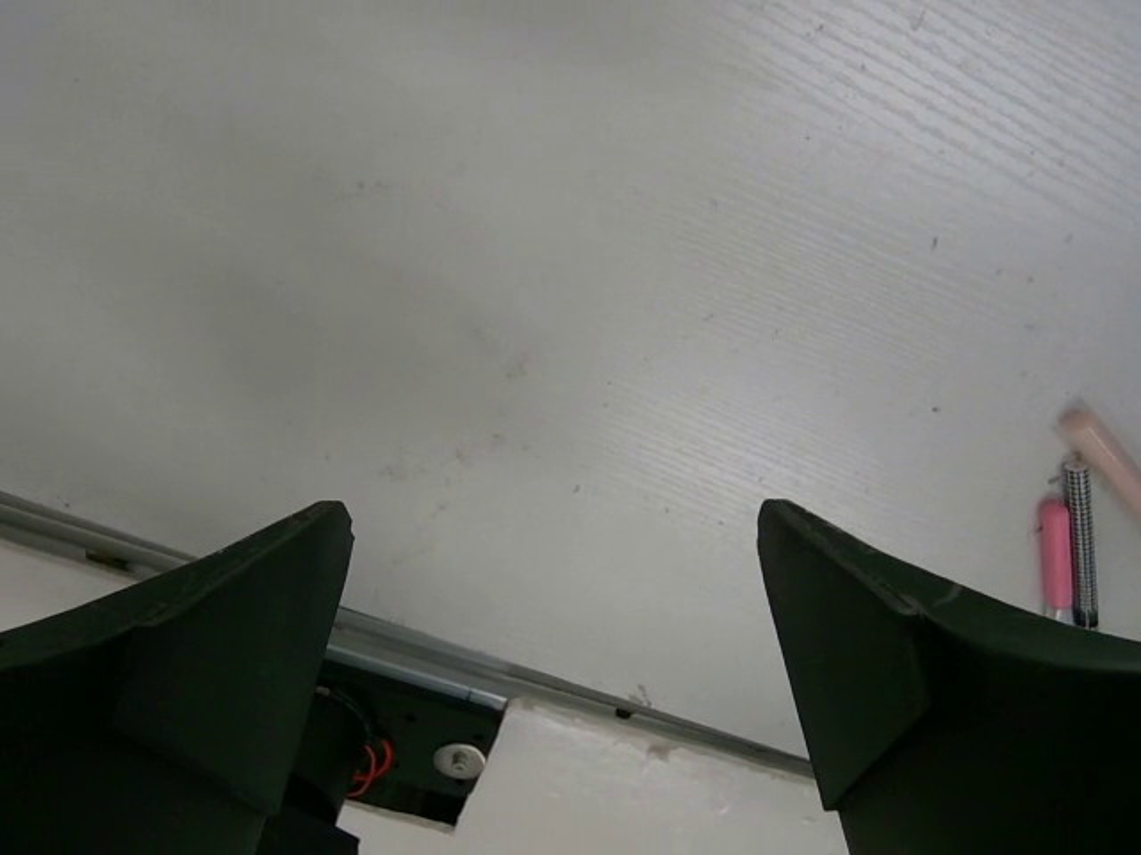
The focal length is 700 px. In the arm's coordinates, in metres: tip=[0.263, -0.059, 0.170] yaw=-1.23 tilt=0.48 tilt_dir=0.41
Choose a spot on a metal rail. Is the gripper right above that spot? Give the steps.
Metal rail: at (366, 642)
Spot straight below the gripper: (575, 325)
Gap right in the picture ≈ -0.115 m
Gap up in the picture ≈ -0.179 m
Picture right, in the arm's axes = (cos(yaw), sin(yaw)) = (cos(-1.23), sin(-1.23)) = (0.334, -0.942)
Picture up, in the arm's axes = (-sin(yaw), cos(yaw)) = (0.942, 0.334)
Move = gap right × picture right + gap up × picture up = -0.115 × (0.334, -0.942) + (-0.179) × (0.942, 0.334) = (-0.207, 0.049) m
Goal = tip + move = (0.263, -0.059) + (-0.207, 0.049) = (0.056, -0.010) m
Length of the move = √((-0.207)² + 0.049²) = 0.213 m
Lined up (within 0.02 m)? 0.213 ≥ 0.02, so no
